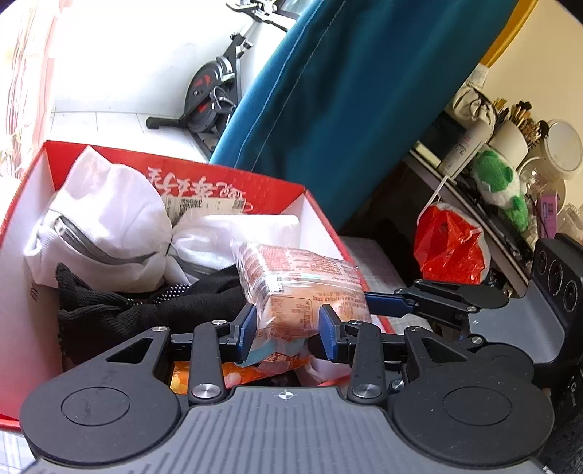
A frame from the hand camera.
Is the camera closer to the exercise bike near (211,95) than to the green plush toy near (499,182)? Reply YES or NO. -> NO
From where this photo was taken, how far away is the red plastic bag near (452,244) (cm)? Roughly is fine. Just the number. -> 37
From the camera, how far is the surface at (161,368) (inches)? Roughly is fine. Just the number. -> 3
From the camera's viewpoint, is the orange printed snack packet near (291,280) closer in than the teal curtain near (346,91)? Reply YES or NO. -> YES
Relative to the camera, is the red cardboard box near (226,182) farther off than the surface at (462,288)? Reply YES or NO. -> YES
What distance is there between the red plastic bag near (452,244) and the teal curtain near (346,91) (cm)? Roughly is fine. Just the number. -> 28
